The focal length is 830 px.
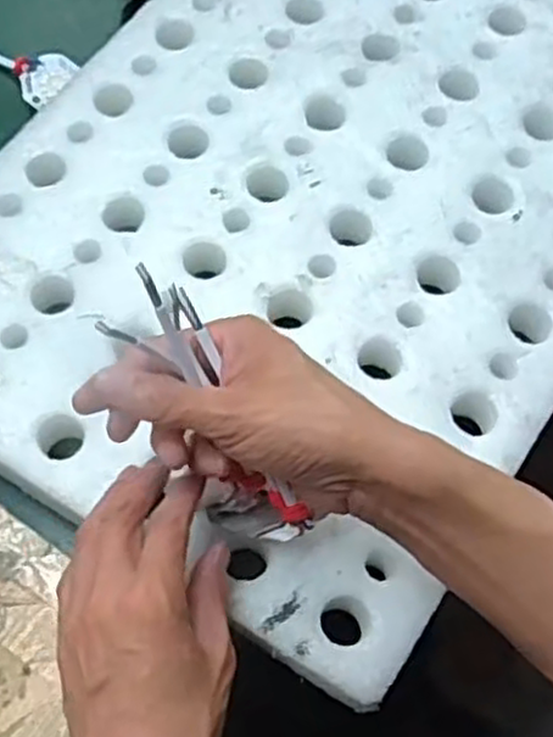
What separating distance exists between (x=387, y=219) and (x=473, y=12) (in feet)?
0.608

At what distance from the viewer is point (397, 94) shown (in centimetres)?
58.0

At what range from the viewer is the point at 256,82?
0.582 m

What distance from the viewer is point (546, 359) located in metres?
0.493

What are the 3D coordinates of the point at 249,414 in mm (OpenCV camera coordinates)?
(-12, 20, 356)

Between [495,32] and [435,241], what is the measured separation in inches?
7.09

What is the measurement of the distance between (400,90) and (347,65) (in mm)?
40

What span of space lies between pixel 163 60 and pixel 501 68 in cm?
22.6

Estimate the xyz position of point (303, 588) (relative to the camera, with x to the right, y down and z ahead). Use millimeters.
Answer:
(14, 114, 422)

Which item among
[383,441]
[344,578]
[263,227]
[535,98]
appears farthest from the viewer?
[535,98]

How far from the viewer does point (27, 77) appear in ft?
2.048

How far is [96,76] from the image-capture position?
1.905 ft

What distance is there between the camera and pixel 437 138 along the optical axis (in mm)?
565

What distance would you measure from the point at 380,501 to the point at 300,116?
306mm

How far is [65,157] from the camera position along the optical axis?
21.54 inches

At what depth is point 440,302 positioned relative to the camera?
0.508 metres

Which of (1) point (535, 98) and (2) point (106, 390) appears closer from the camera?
(2) point (106, 390)

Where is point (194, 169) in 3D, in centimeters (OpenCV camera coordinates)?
(-5.3, -12.4, 54.8)

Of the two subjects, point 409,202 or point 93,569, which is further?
point 409,202

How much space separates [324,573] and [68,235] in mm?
257

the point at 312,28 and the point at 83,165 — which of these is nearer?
the point at 83,165

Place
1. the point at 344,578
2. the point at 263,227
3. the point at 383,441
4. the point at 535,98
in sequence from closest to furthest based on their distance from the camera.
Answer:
1. the point at 383,441
2. the point at 344,578
3. the point at 263,227
4. the point at 535,98

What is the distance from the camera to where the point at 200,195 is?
21.22 inches
